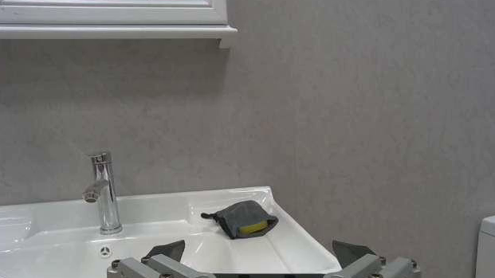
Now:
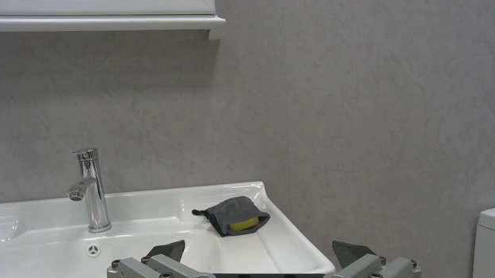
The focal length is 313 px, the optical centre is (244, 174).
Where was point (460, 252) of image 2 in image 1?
[462, 259]
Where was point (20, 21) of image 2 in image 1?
[41, 30]
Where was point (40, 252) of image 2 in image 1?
[53, 253]
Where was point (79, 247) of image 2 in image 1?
[91, 248]
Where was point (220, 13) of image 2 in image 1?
[232, 23]
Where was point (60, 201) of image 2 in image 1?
[73, 203]
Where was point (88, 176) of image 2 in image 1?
[102, 179]
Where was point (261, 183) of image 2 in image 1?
[268, 188]
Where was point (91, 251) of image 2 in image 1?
[103, 252]
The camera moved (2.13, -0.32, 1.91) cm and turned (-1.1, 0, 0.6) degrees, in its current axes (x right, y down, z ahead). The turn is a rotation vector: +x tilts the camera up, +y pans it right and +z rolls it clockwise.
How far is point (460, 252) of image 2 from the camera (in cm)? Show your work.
Match in image 1: (462, 259)
Lens distortion: small
With the camera's turn undone = (462, 259) rotated by (1.1, 0, -0.6) degrees = (462, 250)
Disparity in x = 462 - 460 = 2 px, too small to triangulate
Depth ≈ 96.8 cm
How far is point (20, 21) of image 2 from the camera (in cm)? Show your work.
Match in image 1: (41, 30)
Lens distortion: small
With the camera's turn undone = (41, 30) rotated by (1.1, 0, -0.6) degrees = (38, 25)
Disparity in x = 38 - 20 = 18 px
Pixels from centre = 38 - 244 = -206 px
Depth = (focal length × move right - pixels from centre × move ahead) / disparity = (313 × 2.13 - (-206) × 1.91) / 18 = (666.69 - (-393.46)) / 18 = 1060.15 / 18 = 58.9 cm
